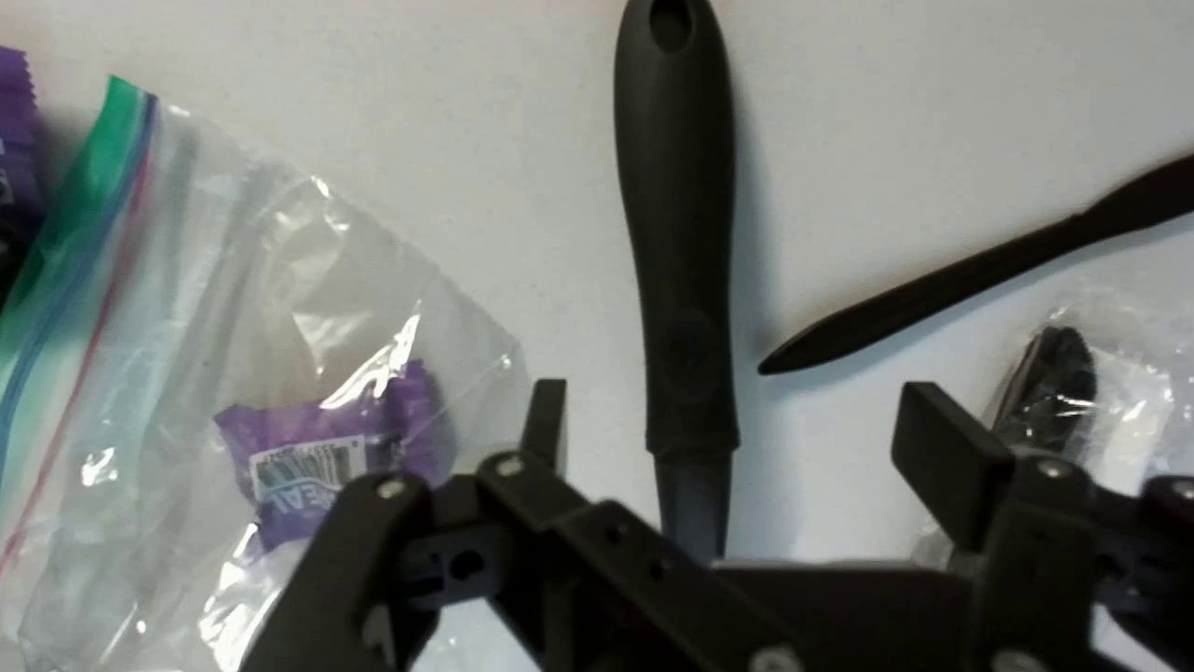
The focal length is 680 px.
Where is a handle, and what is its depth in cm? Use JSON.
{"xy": [673, 108], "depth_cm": 16.1}
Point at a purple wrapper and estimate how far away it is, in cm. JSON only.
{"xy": [304, 446], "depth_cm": 18.1}
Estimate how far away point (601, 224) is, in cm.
18.6
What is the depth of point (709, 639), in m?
0.072
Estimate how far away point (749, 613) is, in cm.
7.6
